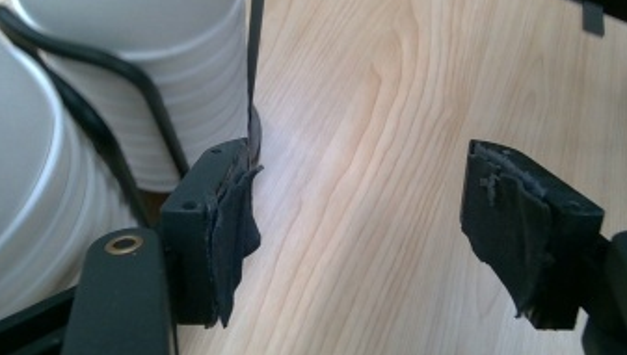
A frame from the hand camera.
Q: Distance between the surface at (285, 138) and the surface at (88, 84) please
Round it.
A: about 15 centimeters
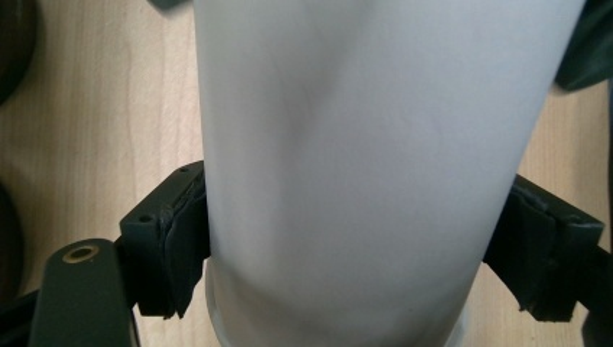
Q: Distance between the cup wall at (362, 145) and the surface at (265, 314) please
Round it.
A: about 4 centimeters
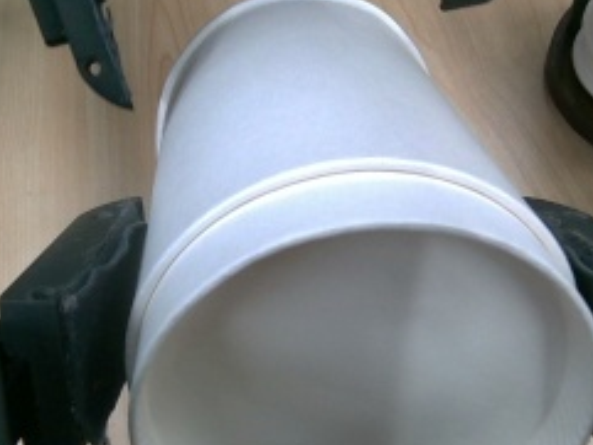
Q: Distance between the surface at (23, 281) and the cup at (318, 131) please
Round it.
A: about 4 centimeters
